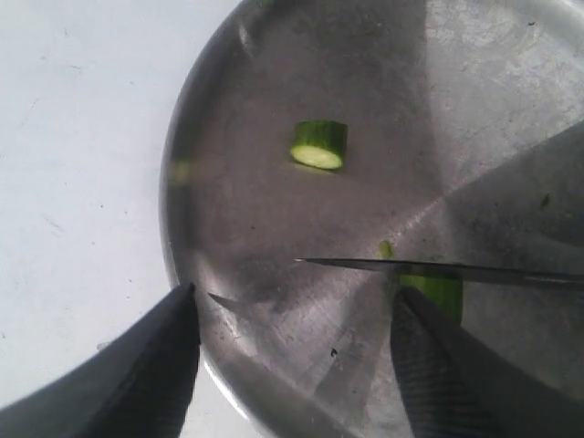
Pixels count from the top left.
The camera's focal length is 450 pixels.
[INFO] the slice at (319, 145) depth estimate: 17 cm
[INFO] vegetable in view: yes
